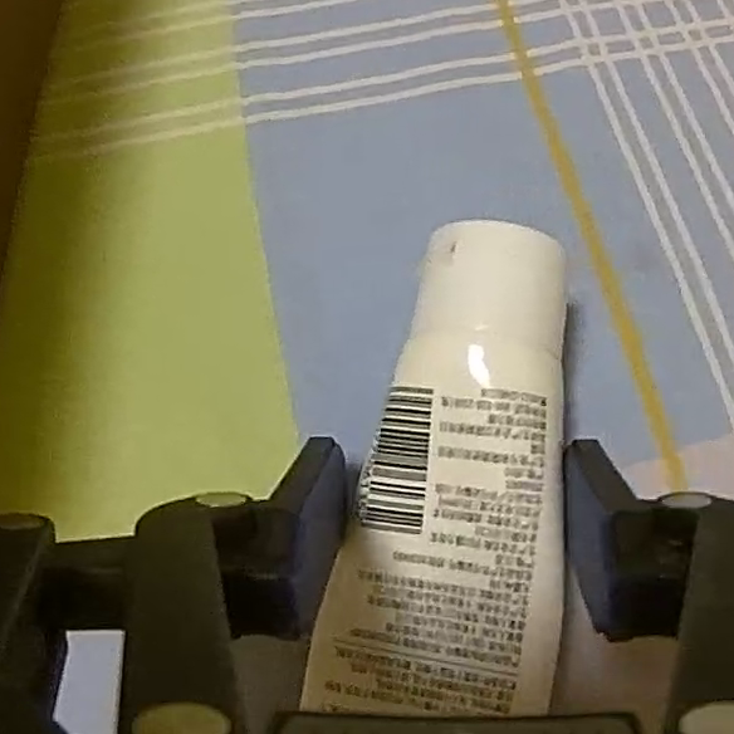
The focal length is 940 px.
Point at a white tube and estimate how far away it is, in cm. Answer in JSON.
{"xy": [443, 606], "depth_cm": 12.6}
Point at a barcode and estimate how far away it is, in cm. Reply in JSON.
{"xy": [394, 475], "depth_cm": 13.7}
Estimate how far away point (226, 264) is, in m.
0.193
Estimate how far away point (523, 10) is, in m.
0.231
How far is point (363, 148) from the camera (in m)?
0.209
